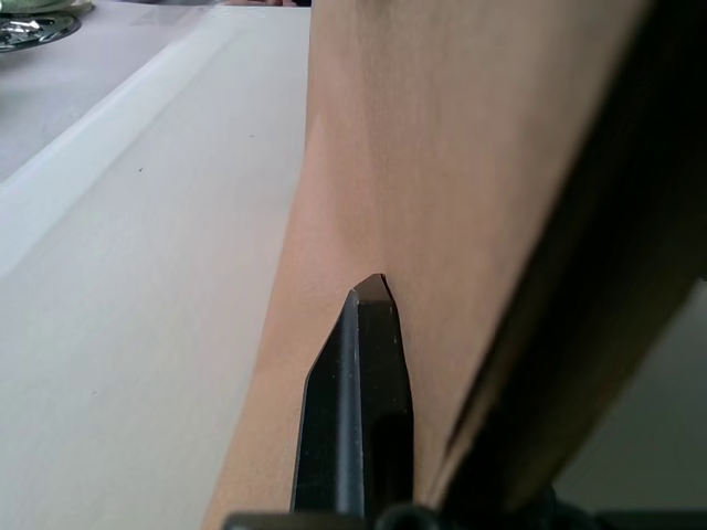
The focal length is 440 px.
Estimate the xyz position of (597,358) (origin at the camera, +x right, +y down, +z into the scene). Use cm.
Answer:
(3.5, 1.3, 6.3)

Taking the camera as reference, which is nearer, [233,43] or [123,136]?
[123,136]

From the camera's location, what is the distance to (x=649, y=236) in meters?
0.049

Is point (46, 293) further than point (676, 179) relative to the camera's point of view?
Yes

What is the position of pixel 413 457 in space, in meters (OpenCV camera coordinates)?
(0.009, 0.028, 0.065)

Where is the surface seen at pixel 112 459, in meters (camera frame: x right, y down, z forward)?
(-0.074, 0.058, 0.133)

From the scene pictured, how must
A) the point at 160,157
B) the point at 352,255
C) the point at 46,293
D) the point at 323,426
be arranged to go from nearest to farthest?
1. the point at 323,426
2. the point at 352,255
3. the point at 46,293
4. the point at 160,157

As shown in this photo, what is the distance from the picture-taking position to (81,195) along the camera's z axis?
0.786ft

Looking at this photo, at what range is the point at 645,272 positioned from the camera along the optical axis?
52mm

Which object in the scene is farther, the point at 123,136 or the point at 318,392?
the point at 123,136

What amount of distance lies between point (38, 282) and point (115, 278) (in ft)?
0.112

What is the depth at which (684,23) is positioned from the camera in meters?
0.034

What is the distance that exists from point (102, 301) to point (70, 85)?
10.83 inches

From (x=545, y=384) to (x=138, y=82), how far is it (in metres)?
0.399

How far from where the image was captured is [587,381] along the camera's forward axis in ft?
0.217

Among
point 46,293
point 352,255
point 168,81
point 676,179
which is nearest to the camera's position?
point 676,179

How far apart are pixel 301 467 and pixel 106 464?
0.342 ft

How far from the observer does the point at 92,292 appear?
18.6cm

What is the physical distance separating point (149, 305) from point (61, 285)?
0.147ft

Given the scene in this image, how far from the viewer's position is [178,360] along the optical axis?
160 millimetres

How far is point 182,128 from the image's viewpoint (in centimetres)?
29.5

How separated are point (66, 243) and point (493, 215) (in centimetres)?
21.8

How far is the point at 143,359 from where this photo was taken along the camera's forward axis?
16.1 centimetres
